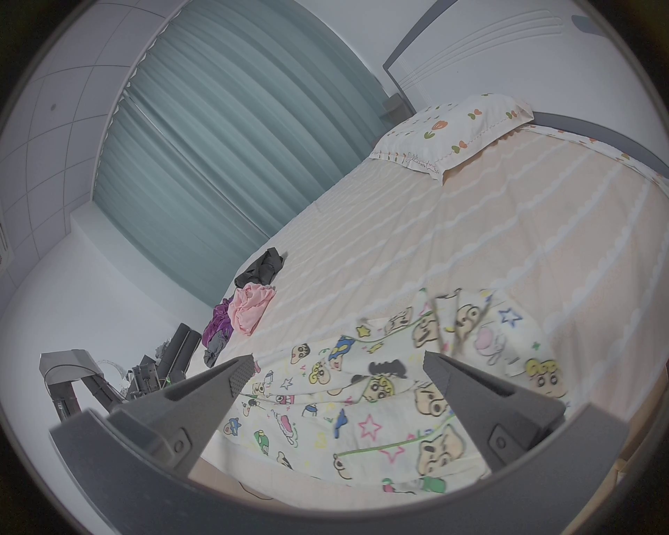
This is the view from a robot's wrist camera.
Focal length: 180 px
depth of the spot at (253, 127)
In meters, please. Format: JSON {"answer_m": 1.161}
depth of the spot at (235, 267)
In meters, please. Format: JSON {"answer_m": 1.974}
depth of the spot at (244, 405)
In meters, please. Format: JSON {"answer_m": 0.281}
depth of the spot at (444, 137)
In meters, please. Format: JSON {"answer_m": 0.351}
